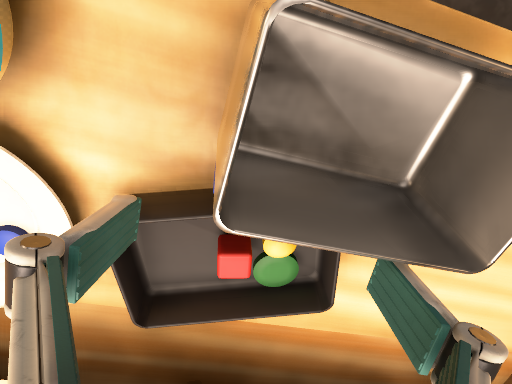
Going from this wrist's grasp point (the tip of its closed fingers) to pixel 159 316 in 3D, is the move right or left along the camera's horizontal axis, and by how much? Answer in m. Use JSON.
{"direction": "left", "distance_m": 0.075}

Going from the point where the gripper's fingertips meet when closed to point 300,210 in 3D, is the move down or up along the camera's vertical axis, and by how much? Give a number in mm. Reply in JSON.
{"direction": "up", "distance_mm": 21}

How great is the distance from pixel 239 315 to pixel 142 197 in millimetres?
114

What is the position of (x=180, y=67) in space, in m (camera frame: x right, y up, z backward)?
(-0.042, 0.069, -0.179)

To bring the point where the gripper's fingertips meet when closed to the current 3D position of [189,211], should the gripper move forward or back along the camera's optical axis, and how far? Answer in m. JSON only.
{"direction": "forward", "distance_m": 0.025}

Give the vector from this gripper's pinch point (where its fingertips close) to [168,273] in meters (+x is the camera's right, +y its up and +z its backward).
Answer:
(-0.071, -0.035, -0.087)

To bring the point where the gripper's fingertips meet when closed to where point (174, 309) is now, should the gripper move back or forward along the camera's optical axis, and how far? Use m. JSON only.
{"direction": "forward", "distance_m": 0.082}

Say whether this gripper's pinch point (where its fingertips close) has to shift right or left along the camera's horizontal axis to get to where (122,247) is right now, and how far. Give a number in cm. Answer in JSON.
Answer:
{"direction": "left", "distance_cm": 6.5}

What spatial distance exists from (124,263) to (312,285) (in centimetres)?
14.7

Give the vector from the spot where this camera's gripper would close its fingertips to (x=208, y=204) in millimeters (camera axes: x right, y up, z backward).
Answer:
(-31, 22, -31)

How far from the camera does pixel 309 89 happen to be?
0.187 meters

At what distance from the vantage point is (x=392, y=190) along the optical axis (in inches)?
8.65

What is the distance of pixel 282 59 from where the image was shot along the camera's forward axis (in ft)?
0.582

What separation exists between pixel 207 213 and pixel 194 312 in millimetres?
100

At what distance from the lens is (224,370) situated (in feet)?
1.067

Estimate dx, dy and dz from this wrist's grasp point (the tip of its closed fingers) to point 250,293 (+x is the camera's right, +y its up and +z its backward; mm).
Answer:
(-6, -52, -93)

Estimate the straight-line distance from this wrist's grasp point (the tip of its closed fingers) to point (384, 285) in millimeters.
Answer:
66

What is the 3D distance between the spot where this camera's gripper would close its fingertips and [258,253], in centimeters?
8.5

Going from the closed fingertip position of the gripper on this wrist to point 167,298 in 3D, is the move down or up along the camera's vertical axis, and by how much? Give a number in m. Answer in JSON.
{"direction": "down", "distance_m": 0.056}

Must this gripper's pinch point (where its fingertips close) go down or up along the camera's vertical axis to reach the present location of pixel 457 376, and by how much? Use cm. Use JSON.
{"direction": "down", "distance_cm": 2.4}
